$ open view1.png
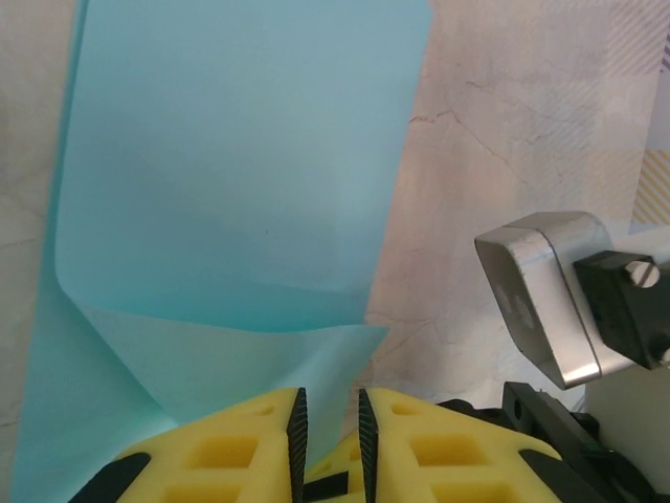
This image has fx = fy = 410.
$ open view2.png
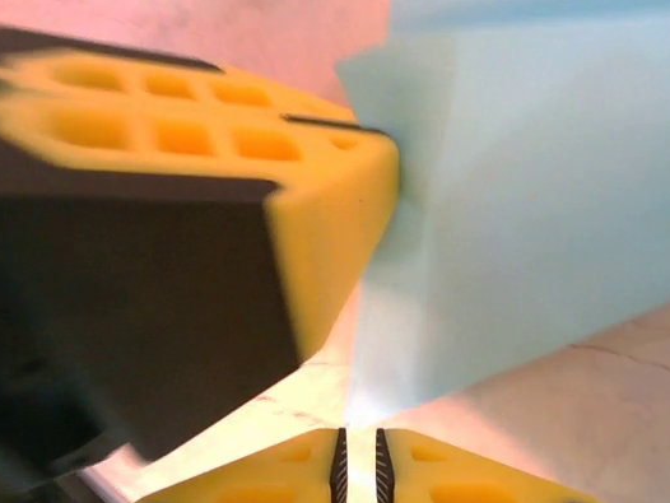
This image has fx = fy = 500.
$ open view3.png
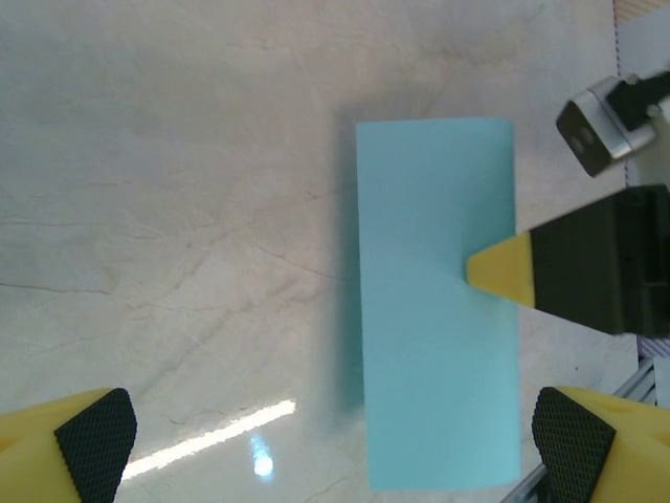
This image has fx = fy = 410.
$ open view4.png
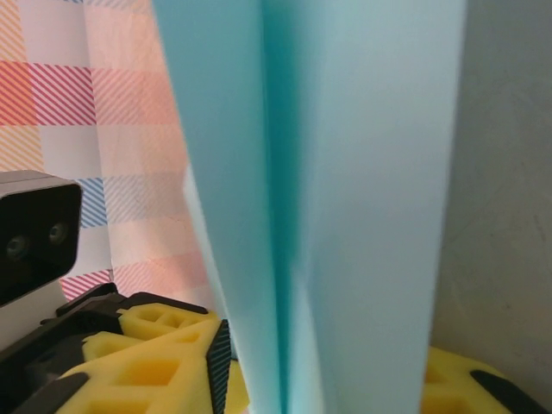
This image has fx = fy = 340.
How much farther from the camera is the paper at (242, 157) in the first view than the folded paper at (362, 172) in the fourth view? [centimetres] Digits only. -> 2.8
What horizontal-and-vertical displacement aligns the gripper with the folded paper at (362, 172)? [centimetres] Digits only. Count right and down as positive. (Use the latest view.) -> (1.7, -4.8)
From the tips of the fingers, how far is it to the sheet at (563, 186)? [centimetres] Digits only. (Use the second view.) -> 5.9
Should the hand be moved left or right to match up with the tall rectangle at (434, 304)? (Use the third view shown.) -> right
